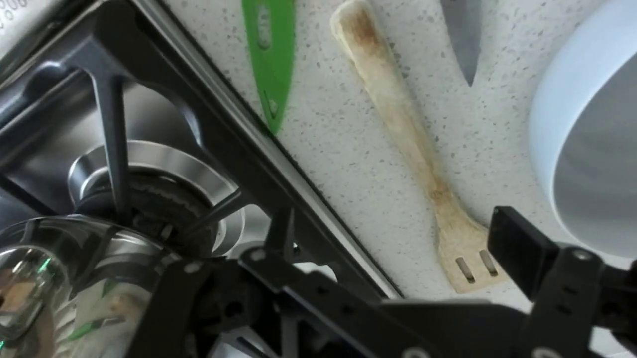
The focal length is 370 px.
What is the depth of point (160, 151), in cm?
29.4
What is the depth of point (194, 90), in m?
0.208
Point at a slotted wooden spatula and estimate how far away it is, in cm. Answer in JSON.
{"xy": [474, 271], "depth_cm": 33.2}
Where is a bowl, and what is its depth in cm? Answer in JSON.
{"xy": [567, 128], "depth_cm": 17.9}
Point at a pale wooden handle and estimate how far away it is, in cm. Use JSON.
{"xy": [355, 29], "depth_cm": 19.8}
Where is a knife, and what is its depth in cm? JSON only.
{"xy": [461, 15], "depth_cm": 20.2}
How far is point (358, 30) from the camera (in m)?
0.198
